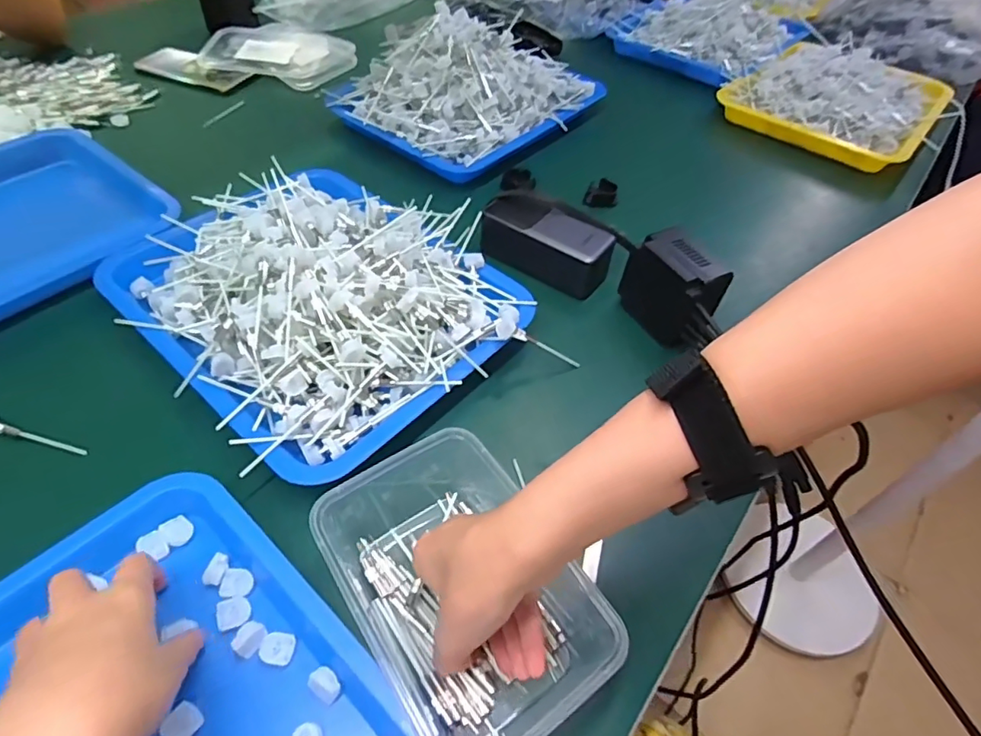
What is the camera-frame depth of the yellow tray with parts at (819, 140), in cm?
79.5
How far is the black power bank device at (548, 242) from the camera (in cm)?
54.6
